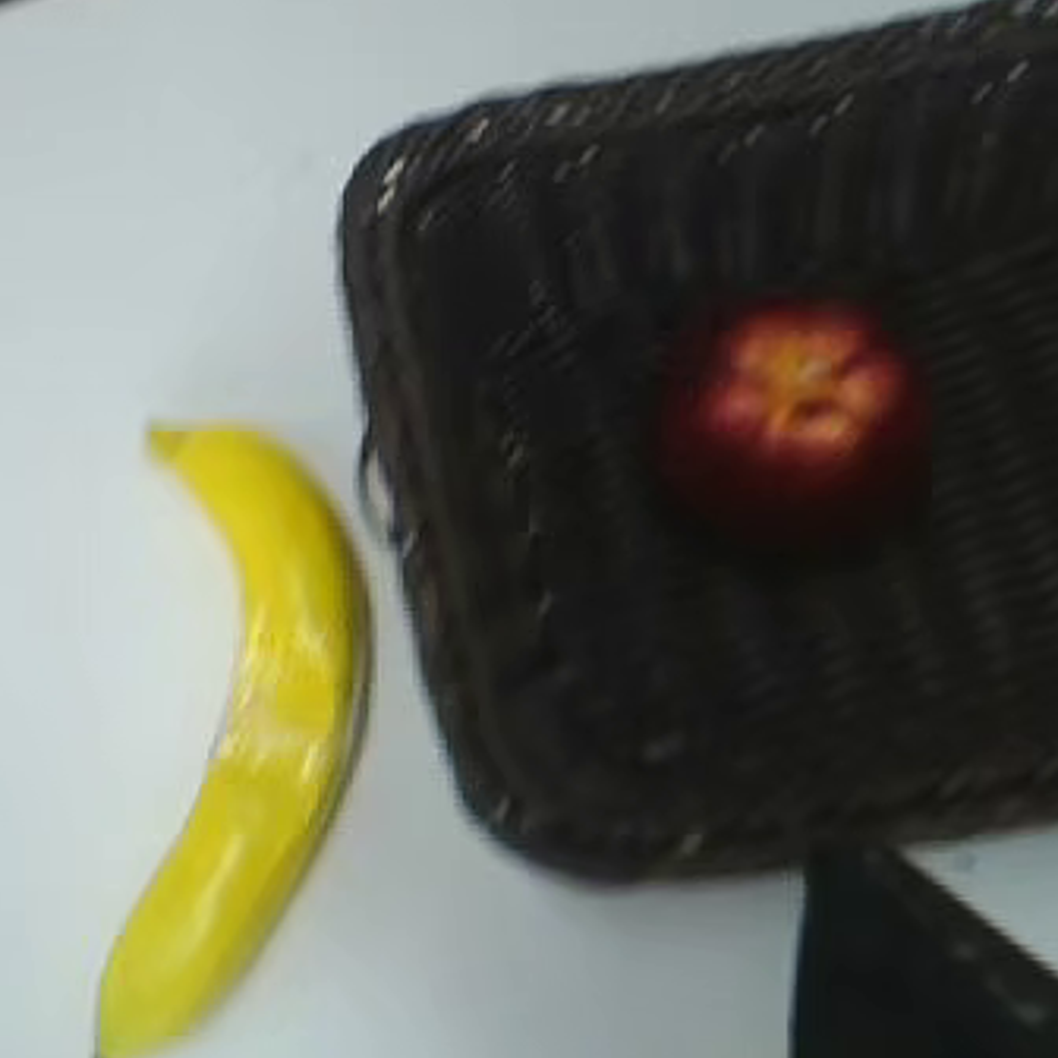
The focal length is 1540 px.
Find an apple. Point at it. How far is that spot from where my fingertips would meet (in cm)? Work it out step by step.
Where the fingertips would meet: pixel (356, 939), depth: about 12.0 cm
Apple: pixel (791, 439), depth: about 44.8 cm
Ahead = object depth - fingertip depth = 44.8 - 12.0 = 32.8 cm
Right of the fingertips: about 13.2 cm
Down from the fingertips: about -5.8 cm
Total distance = sqrt(ahead^2 + right^2 + down^2) = sqrt(32.8^2 + 13.2^2 + (-5.8)^2) = 35.8 cm
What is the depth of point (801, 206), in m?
0.487
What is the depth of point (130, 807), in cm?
48.0
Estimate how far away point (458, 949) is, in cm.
46.4
